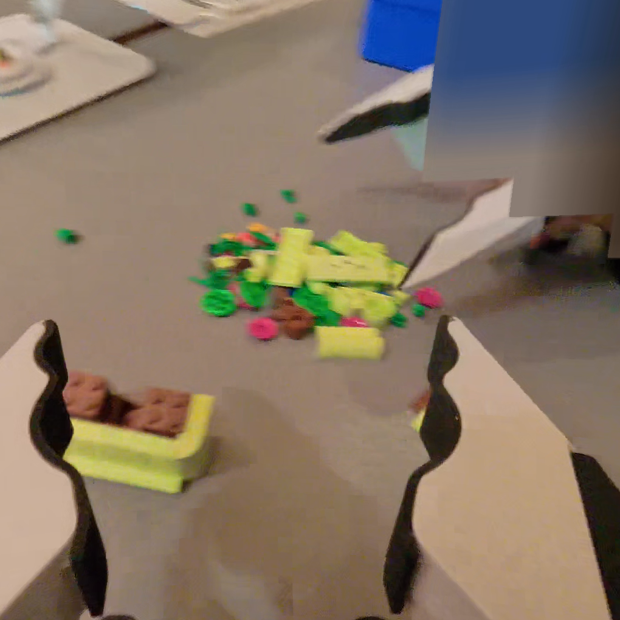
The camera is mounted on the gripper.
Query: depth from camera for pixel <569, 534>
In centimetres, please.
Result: It's 7.4 centimetres away.
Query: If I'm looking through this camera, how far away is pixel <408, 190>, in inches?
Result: That's 14.9 inches.
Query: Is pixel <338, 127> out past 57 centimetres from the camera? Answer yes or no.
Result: No
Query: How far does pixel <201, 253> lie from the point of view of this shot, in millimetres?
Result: Depth: 296 millimetres.
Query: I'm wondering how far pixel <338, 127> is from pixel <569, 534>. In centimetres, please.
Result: ~26.7 centimetres
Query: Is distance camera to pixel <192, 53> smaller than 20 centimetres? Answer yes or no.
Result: No
